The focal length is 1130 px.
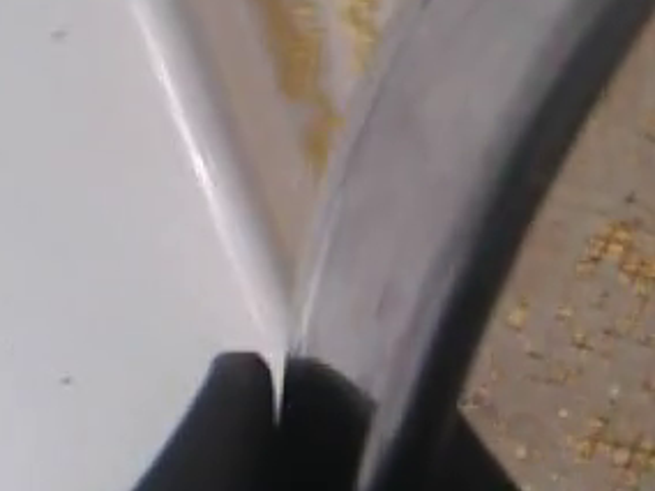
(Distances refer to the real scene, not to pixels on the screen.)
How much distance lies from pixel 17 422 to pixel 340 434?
127 mm

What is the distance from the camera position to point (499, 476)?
0.305ft

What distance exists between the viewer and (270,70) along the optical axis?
195 mm

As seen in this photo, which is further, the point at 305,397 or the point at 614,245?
the point at 614,245

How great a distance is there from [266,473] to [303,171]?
10.4cm

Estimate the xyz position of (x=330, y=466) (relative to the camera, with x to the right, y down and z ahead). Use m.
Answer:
(0.000, 0.018, 0.097)

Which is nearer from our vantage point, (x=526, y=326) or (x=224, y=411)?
(x=224, y=411)

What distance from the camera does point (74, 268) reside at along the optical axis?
202 millimetres

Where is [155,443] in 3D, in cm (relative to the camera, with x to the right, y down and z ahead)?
(-3.2, 3.6, 21.3)

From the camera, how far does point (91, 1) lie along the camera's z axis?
0.189 metres

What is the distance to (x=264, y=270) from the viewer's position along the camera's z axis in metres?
0.205

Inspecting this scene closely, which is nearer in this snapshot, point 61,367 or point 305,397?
point 305,397

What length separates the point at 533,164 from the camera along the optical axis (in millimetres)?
76

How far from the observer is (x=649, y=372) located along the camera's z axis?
13.3cm

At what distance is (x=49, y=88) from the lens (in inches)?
7.57

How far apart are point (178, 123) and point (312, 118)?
0.077 ft

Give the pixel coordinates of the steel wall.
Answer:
[494,95]
